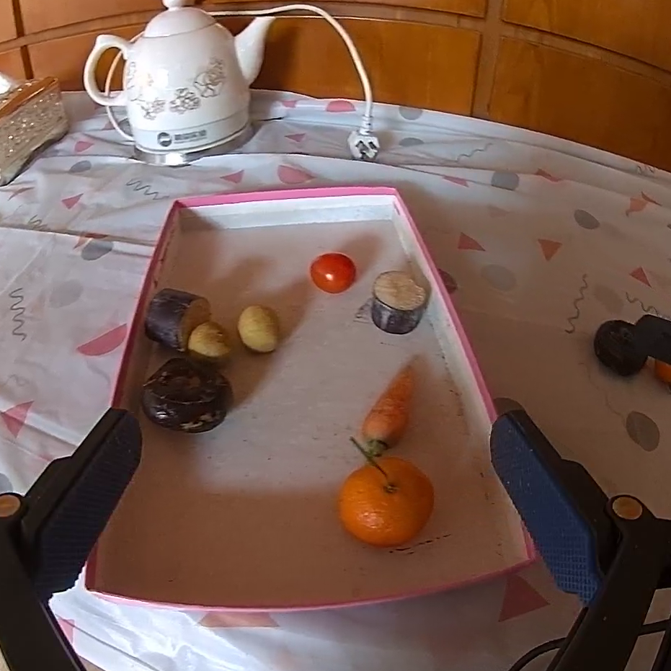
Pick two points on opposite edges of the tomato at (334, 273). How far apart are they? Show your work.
Real size ≈ 3.2 cm
Edges: (308, 273), (357, 273)
Size in the image = 357 − 308 = 49 px
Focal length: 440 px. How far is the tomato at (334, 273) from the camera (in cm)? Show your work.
Depth = focal length × real size / size in the image = 440 × 3.2 / 49 = 28.7 cm
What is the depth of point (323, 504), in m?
0.20
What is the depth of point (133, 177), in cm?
45.1
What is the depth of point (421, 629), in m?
0.15
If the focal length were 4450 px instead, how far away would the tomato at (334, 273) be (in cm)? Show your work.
Depth = focal length × real size / size in the image = 4450 × 3.2 / 49 = 290.6 cm
